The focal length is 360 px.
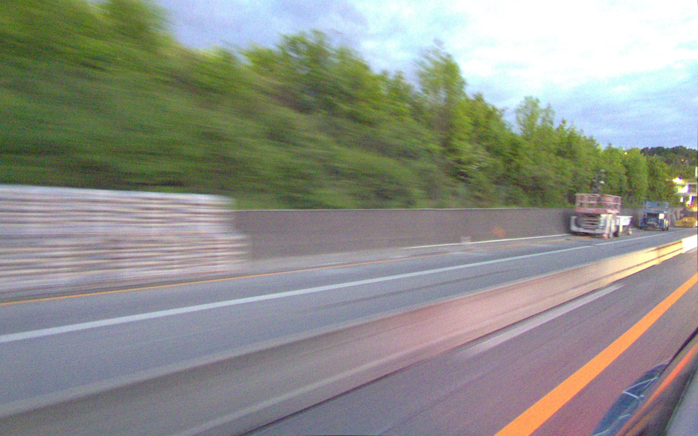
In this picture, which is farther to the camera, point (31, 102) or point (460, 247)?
point (460, 247)

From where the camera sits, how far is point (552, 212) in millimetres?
25125

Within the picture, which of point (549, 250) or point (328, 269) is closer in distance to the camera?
point (328, 269)

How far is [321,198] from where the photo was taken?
12947 millimetres

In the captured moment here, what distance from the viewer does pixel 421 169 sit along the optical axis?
62.0 ft

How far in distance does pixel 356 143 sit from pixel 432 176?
15.1 feet

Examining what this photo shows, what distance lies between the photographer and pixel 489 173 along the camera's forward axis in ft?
85.2

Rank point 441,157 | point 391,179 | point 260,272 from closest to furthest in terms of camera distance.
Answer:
point 260,272 → point 391,179 → point 441,157

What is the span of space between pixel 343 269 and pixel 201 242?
3.59 m

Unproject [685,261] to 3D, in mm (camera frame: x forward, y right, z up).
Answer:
(11926, 11286, -1520)

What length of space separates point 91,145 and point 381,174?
1083 cm

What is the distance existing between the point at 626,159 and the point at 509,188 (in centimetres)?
4186

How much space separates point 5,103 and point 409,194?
14788 millimetres

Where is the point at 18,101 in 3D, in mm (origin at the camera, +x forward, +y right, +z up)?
(9247, -8347, 2758)

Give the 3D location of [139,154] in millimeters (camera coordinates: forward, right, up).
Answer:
(9903, -5627, 1565)

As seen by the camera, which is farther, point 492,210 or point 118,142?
point 492,210

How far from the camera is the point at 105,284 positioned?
6.84 meters

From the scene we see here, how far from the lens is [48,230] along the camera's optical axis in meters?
6.31

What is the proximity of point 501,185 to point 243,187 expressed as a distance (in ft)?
67.8

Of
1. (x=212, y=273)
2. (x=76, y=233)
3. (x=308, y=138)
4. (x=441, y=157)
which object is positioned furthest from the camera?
(x=441, y=157)

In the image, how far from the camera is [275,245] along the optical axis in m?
10.7

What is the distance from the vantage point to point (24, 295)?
6.10m

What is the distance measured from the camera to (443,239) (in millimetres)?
16189
